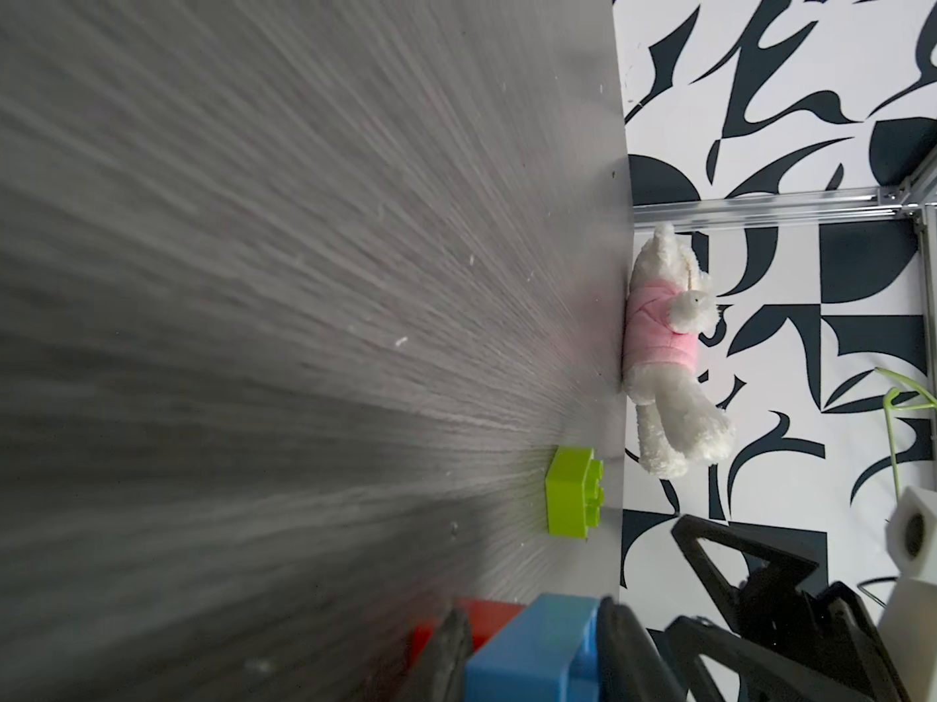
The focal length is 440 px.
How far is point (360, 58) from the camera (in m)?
0.08
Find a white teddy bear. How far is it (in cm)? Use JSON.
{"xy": [683, 425], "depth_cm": 48.0}
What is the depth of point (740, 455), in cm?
67.0
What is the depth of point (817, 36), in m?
0.46
